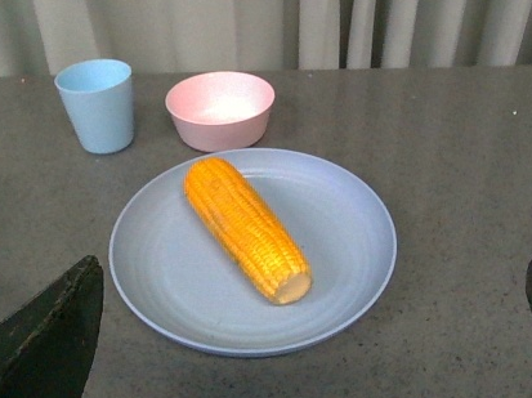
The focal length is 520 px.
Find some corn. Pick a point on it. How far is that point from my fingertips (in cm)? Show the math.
Where the fingertips would meet: at (311, 268), depth ≈ 10.0 cm
Corn: at (244, 229), depth ≈ 38.2 cm
Forward = object depth - fingertip depth = 38.2 - 10.0 = 28.2 cm
Right of the fingertips ≈ -2.8 cm
Down from the fingertips ≈ 3.5 cm
Straight-line distance = sqrt(forward^2 + right^2 + down^2) = sqrt(28.2^2 + (-2.8)^2 + 3.5^2) = 28.6 cm
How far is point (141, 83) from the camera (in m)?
0.70
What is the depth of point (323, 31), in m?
0.69
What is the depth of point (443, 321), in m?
0.37
